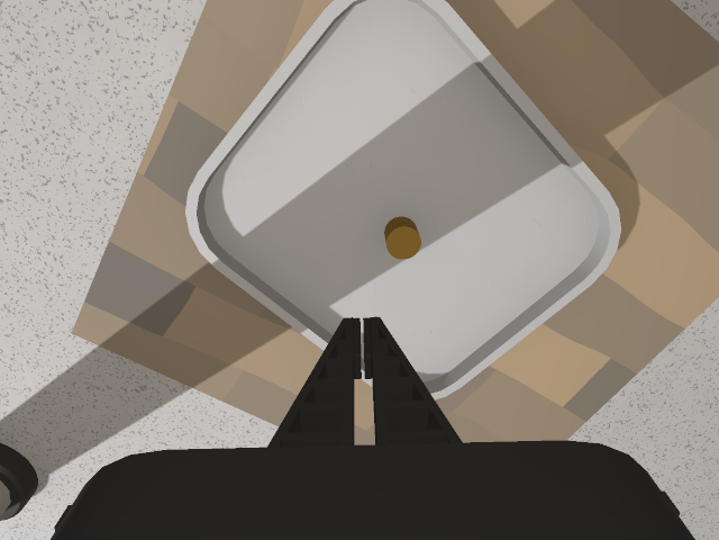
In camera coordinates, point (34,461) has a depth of 42 cm.
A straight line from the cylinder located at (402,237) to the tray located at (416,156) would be 6 cm long.
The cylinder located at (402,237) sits 30 cm from the camera.
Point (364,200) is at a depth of 32 cm.
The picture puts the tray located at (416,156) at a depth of 30 cm.
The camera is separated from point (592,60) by 28 cm.
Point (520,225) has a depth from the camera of 32 cm.
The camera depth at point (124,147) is 30 cm.
